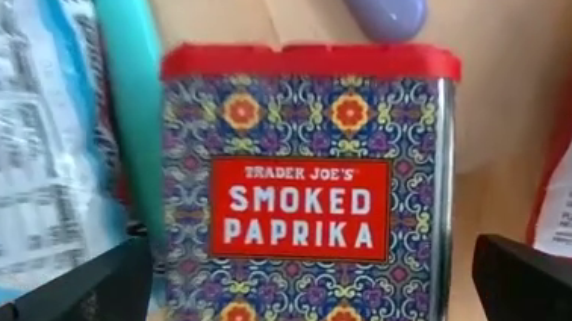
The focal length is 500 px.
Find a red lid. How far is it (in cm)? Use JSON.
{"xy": [406, 59], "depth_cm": 9.7}
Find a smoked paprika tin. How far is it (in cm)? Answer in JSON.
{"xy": [307, 129], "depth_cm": 10.0}
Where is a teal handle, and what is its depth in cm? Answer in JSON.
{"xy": [133, 47], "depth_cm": 13.9}
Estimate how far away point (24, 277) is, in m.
0.116
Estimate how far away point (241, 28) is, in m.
0.147
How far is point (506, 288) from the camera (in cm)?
9.4
